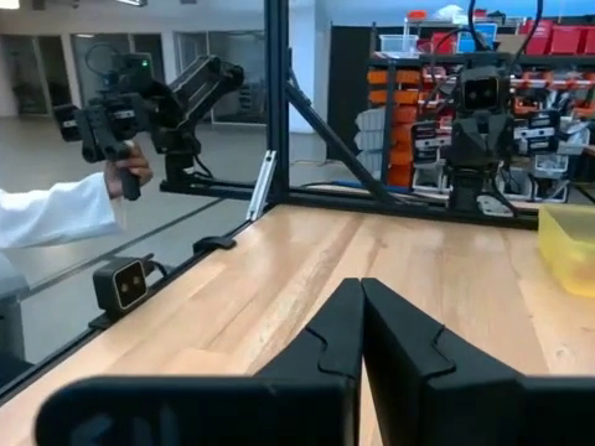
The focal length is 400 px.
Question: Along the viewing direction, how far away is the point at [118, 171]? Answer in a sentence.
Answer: The point at [118, 171] is at a depth of 651 mm.

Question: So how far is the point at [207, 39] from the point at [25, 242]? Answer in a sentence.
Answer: The point at [207, 39] and the point at [25, 242] sit about 4682 mm from each other.

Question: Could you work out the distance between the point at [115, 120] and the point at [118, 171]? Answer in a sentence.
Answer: The point at [115, 120] and the point at [118, 171] are 84 mm apart.

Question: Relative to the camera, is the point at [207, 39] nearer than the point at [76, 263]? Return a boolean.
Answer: False

